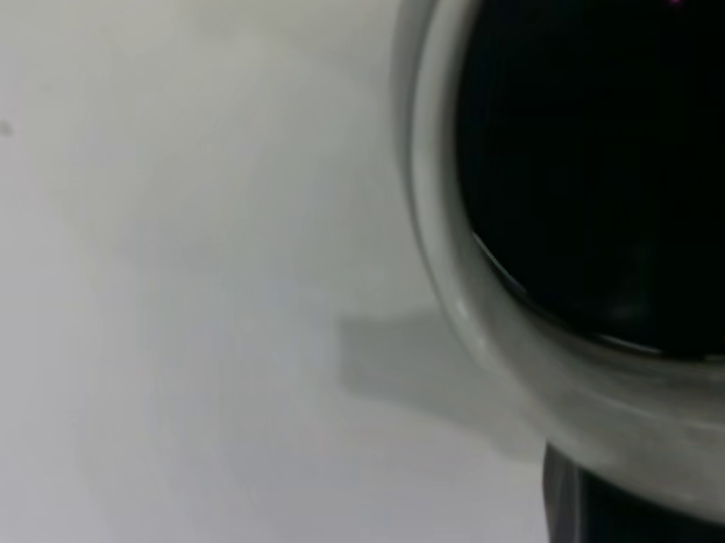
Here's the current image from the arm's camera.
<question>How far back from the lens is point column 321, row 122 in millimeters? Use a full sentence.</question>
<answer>Point column 321, row 122 is at a depth of 188 millimetres.</answer>
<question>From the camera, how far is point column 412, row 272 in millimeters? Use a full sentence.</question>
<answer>The picture puts point column 412, row 272 at a depth of 195 millimetres.</answer>
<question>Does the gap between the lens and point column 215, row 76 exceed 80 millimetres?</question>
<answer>yep</answer>
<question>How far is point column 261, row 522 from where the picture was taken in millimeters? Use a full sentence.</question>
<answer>Seen from the camera, point column 261, row 522 lies at a depth of 237 millimetres.</answer>
